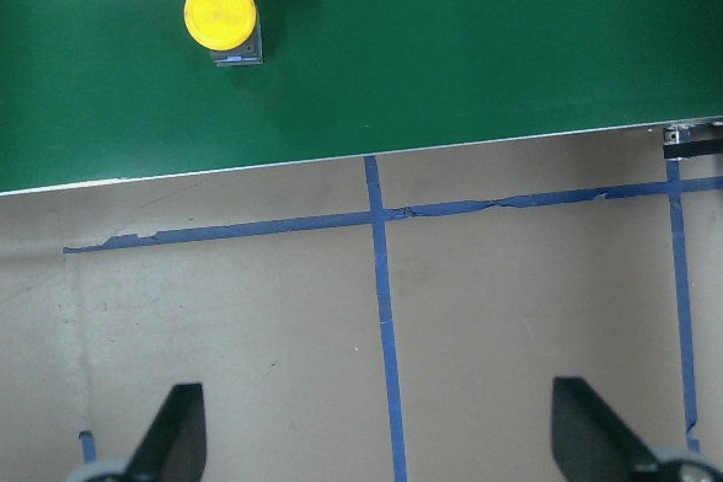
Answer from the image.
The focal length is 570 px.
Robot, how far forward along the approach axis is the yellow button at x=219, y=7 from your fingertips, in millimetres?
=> 174 millimetres
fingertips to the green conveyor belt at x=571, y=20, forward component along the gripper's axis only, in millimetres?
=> 237 millimetres
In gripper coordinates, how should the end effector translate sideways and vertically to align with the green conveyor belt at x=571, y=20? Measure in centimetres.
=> right 14.6 centimetres; up 14.3 centimetres
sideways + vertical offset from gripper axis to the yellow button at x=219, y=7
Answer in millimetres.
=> left 75 millimetres; up 139 millimetres
